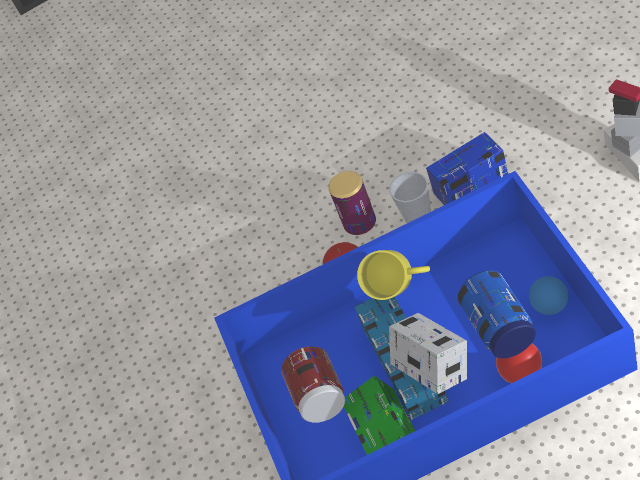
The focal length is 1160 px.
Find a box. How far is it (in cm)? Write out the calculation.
Pixel: (467, 168)
Endpoints: (431, 185), (502, 149)
Size in pixels = √((502 - 431)² + (185 - 149)²) = 80 px
Real size ≈ 15.0 cm
Distance from the camera = focal length × real size / size in pixels = 1160 × 15.0 / 80 = 217.5 cm
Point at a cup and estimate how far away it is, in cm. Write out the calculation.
Pixel: (411, 195)
Endpoints: (402, 174), (422, 215)
Size in pixels = √((422 - 402)² + (215 - 174)²) = 46 px
Real size ≈ 8.8 cm
Distance from the camera = focal length × real size / size in pixels = 1160 × 8.8 / 46 = 221.9 cm
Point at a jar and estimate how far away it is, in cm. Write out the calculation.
Pixel: (313, 384)
Endpoints: (297, 350), (328, 418)
Size in pixels = √((328 - 297)² + (418 - 350)²) = 75 px
Real size ≈ 12.4 cm
Distance from the camera = focal length × real size / size in pixels = 1160 × 12.4 / 75 = 191.8 cm
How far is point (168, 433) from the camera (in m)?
2.08
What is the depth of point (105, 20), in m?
2.90
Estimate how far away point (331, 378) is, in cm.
191.1
